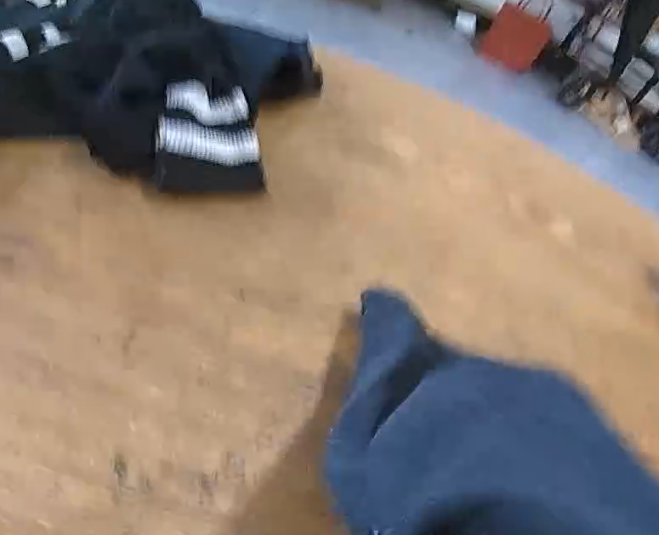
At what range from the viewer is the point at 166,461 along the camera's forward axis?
21.4cm

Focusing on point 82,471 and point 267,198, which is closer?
point 82,471

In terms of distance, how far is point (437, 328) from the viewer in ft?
1.080

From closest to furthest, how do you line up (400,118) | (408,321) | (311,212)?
(408,321) < (311,212) < (400,118)

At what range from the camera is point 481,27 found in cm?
207.8

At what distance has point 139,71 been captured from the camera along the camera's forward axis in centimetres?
32.8

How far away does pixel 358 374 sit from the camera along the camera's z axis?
27.3 centimetres

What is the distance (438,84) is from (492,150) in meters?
1.199

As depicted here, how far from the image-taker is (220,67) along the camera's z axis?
1.217 feet

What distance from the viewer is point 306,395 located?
25.9 cm

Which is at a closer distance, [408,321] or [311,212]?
[408,321]

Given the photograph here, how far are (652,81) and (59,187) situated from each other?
2250mm

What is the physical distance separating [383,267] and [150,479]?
0.204m

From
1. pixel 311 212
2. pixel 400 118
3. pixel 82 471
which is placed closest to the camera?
pixel 82 471

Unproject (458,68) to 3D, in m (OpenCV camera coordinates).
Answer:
(0.434, -0.743, 1.770)

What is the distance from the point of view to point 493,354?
1.086 ft

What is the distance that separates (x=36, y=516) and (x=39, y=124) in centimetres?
27.4

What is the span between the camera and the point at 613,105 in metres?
1.939

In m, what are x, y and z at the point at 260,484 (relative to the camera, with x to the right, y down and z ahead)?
(-0.033, 0.096, 0.221)

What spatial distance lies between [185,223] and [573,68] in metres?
2.101

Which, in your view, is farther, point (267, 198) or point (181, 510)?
point (267, 198)

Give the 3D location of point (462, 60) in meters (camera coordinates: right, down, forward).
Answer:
(0.464, -0.807, 1.841)

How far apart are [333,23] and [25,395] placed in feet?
5.691
